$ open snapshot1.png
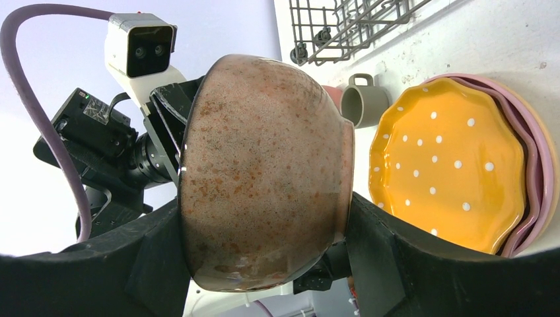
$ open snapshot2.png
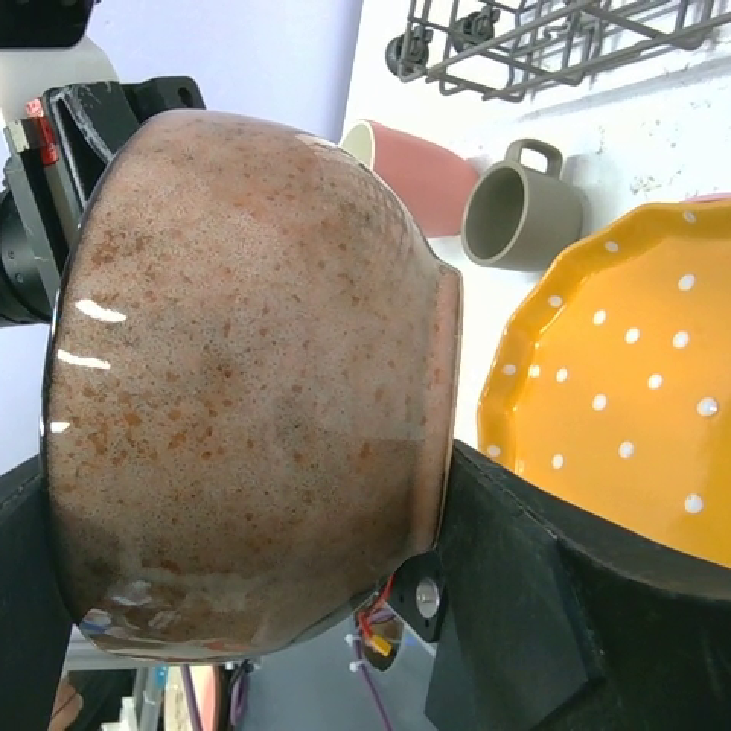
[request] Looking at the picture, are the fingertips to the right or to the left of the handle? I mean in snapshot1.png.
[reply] left
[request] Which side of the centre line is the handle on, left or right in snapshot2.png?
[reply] right
